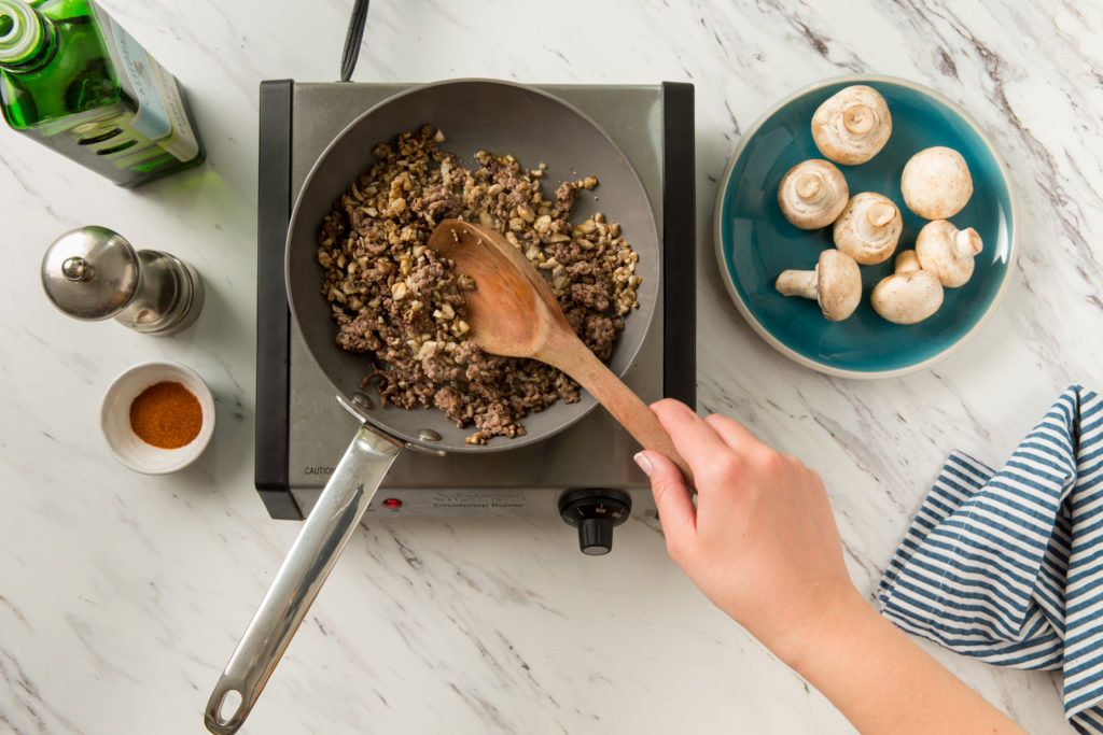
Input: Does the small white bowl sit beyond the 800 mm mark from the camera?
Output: No
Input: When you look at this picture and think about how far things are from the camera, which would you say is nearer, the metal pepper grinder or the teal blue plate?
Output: The metal pepper grinder
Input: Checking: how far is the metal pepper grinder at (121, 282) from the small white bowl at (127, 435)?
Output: About 120 mm
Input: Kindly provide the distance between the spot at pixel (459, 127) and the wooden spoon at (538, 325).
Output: About 141 mm
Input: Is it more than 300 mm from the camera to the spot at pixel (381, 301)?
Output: Yes
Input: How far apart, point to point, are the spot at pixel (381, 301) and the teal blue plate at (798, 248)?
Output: About 298 mm
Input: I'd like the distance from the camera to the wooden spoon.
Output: About 518 mm
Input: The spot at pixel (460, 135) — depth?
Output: About 570 mm
